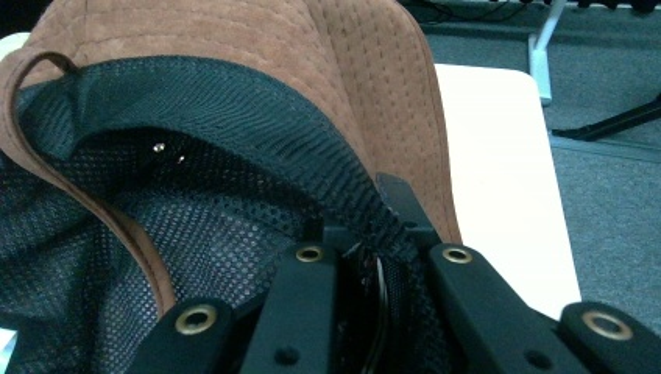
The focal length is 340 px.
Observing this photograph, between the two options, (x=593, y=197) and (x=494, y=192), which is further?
(x=593, y=197)

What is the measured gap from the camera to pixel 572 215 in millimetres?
970

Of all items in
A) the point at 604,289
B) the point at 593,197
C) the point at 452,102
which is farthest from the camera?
the point at 593,197

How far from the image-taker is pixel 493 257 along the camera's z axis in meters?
0.253

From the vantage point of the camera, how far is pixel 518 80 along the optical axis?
38.6 cm

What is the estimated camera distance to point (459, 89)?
38.4 centimetres

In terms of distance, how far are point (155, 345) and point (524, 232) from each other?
27.7 cm

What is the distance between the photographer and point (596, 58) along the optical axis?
57.17 inches

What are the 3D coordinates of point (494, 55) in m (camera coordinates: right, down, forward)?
(0.744, -0.593, 1.519)

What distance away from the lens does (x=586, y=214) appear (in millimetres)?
968

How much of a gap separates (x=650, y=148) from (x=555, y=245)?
3.966 ft

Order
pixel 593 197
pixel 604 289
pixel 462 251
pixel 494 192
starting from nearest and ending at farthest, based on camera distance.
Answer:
pixel 462 251 → pixel 494 192 → pixel 604 289 → pixel 593 197

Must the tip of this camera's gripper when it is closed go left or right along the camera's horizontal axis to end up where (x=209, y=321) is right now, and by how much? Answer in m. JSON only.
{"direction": "left", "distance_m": 0.030}

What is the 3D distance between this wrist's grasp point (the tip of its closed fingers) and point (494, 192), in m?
0.223

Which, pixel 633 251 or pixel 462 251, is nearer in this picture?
pixel 462 251

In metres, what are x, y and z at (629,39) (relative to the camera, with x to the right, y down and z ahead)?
(1.354, -0.666, 1.526)

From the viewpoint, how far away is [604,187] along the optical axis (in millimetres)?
1018

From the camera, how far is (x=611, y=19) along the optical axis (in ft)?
5.415

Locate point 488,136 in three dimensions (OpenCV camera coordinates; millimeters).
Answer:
(157, -50, 334)

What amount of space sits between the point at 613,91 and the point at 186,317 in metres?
1.723

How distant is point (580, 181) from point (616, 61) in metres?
0.780

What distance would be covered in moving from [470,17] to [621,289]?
1462 millimetres

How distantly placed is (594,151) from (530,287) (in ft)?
3.749

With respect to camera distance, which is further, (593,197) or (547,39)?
(547,39)

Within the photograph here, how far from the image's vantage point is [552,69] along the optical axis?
141.8 cm

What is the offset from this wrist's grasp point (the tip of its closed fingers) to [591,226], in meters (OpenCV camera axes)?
(0.724, 0.106, 0.829)

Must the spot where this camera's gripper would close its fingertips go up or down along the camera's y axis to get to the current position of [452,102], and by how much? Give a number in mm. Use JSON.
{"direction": "up", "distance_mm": 99}
